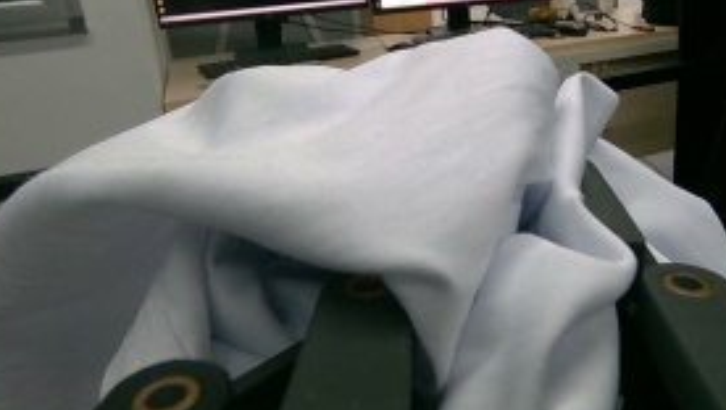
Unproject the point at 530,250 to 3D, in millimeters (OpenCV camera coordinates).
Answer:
(23, 6, 77)

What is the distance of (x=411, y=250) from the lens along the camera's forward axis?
0.240ft

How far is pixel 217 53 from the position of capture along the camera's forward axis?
177.0cm

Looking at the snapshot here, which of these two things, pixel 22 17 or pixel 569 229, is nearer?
pixel 569 229

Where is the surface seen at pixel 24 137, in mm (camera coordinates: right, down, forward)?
(-728, -149, 1334)

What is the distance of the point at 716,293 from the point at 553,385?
2.3 centimetres

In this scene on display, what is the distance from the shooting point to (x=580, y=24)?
5.748 ft

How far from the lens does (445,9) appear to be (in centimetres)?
170.8

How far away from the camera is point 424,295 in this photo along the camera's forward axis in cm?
7.2

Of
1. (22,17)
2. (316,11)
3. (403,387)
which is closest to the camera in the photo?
(403,387)

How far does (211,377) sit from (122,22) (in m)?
1.400

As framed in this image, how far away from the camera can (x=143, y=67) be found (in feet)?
4.414

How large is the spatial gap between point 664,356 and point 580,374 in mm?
11

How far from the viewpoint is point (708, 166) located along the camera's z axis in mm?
1433

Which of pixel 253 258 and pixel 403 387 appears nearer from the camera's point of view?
pixel 403 387

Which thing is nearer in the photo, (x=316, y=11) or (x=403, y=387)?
(x=403, y=387)

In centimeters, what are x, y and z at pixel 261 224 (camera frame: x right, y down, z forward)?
(-1.3, 0.3, 7.9)

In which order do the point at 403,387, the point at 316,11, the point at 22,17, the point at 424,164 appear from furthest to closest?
the point at 316,11
the point at 22,17
the point at 424,164
the point at 403,387

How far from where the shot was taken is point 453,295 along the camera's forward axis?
7.2 cm

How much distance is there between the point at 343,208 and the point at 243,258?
0.024 metres

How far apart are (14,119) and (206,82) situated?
15.93 inches

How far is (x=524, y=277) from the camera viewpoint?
7.5cm
